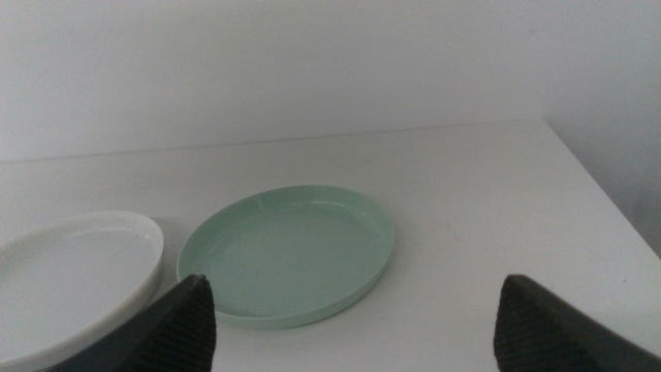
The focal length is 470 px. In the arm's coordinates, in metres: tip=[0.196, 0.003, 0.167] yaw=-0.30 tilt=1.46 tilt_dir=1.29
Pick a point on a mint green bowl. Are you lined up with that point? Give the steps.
Mint green bowl: at (290, 251)
Where the gripper would land if it went straight down: below the image
Gap right in the image ~ -0.060 m
Gap up in the image ~ 0.249 m
Image right, in the arm's axes = (cos(yaw), sin(yaw)) = (cos(-0.30), sin(-0.30)) = (0.955, -0.296)
Image up, in the arm's axes = (-sin(yaw), cos(yaw)) = (0.296, 0.955)
Move = gap right * image right + gap up * image up = -0.060 * (0.955, -0.296) + 0.249 * (0.296, 0.955) = (0.016, 0.256) m
Target = tip + move = (0.196, 0.003) + (0.016, 0.256) = (0.212, 0.259) m
Distance to move = sqrt(0.016**2 + 0.256**2) = 0.256 m
Lined up (within 0.02 m)? 0.256 >= 0.02, so no
